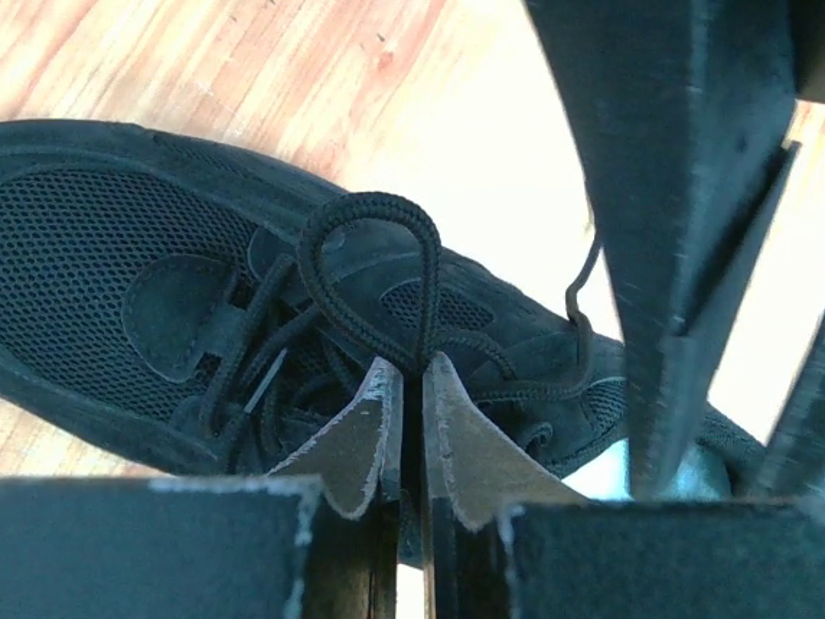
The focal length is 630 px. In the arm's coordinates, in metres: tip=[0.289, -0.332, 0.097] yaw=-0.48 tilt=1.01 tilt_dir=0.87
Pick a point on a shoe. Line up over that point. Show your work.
Shoe: pixel (160, 286)
Where the gripper would land: (338, 355)
Gap right in the picture ≈ -0.058 m
Gap up in the picture ≈ 0.017 m
Picture right, in the arm's axes = (cos(yaw), sin(yaw)) = (cos(-0.48), sin(-0.48)) = (0.887, -0.462)
Picture up, in the arm's axes = (-sin(yaw), cos(yaw)) = (0.462, 0.887)
Move = gap right × picture right + gap up × picture up = -0.058 × (0.887, -0.462) + 0.017 × (0.462, 0.887) = (-0.044, 0.042) m
New position = tip + move = (0.289, -0.332) + (-0.044, 0.042) = (0.245, -0.290) m
Distance to move = √((-0.044)² + 0.042²) = 0.061 m
Lined up before the move (within 0.02 m)? 0.061 ≥ 0.02, so no
